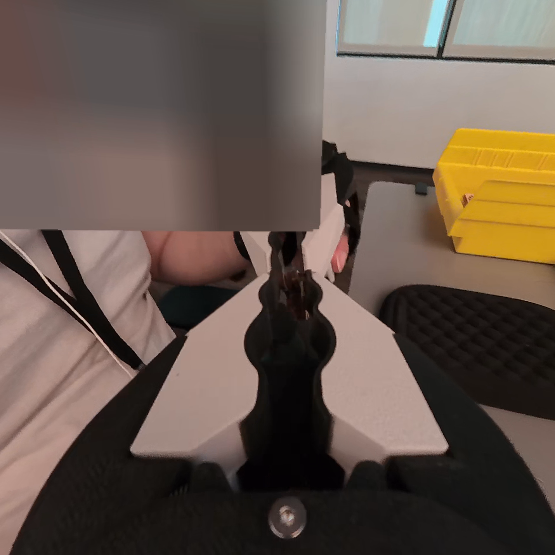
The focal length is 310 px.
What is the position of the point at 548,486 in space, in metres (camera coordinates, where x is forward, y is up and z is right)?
(0.187, -0.139, 0.180)

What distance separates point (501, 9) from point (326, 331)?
2.882m

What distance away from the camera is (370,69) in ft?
7.552

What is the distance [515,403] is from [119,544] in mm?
281

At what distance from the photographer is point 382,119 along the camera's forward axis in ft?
8.034

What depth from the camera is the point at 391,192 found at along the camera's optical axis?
55.7cm

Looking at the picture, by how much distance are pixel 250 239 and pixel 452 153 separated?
1.543ft

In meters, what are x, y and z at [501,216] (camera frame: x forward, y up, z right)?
(0.353, 0.069, 0.260)

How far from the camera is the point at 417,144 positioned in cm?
246.0

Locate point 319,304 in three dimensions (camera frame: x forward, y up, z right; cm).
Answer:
(10.8, -1.0, 1.5)

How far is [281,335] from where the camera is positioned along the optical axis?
309 mm

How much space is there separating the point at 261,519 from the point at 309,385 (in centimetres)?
21.8

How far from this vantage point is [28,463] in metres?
0.209

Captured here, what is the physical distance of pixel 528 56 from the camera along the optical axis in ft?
6.765

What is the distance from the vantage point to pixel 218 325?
9.9cm

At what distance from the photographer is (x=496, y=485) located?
0.173 feet
